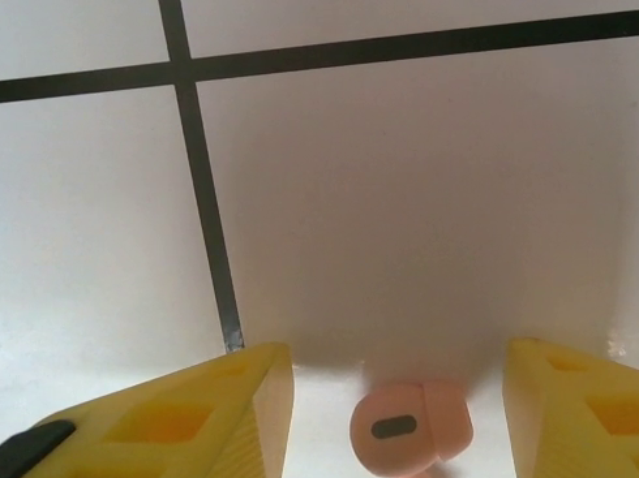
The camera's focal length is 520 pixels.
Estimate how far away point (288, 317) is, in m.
0.10
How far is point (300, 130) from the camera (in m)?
0.09
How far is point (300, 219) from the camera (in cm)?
9.3
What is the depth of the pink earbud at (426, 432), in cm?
9.9
